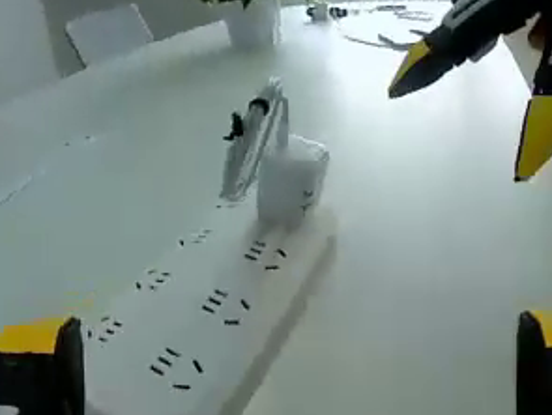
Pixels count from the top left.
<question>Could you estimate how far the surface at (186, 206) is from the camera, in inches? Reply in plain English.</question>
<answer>The surface at (186, 206) appears at a camera distance of 13.7 in.</answer>
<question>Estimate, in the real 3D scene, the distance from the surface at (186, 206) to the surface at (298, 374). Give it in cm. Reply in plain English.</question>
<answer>From the surface at (186, 206) to the surface at (298, 374) it is 19.8 cm.</answer>
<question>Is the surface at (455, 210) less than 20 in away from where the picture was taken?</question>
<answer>yes</answer>
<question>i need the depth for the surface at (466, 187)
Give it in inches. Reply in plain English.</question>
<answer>The distance from the camera to the surface at (466, 187) is 12.1 in.</answer>
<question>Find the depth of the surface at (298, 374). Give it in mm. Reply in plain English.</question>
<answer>Measured from the camera, the surface at (298, 374) is 195 mm away.</answer>
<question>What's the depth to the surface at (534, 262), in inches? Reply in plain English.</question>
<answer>The estimated depth of the surface at (534, 262) from the camera is 8.8 in.</answer>
